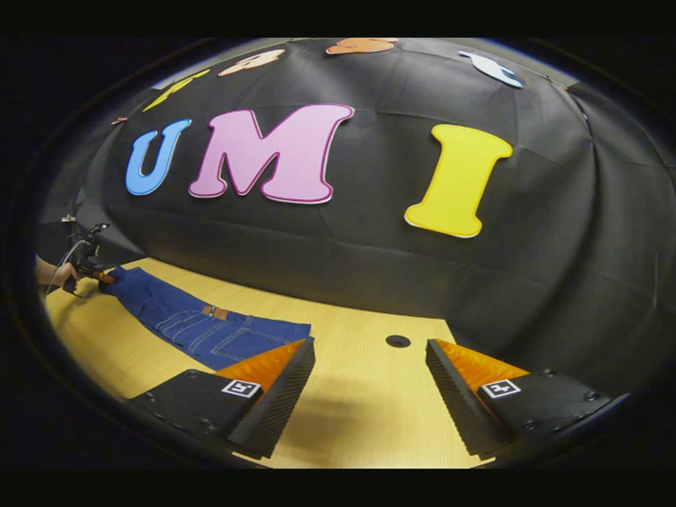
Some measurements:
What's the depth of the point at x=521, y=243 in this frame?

Approx. 358 mm

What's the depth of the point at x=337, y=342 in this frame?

Approx. 418 mm

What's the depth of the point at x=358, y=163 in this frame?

Approx. 393 mm

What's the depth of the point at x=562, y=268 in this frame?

Approx. 315 mm

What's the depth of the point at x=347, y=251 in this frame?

Approx. 472 mm

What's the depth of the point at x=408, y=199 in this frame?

Approx. 399 mm

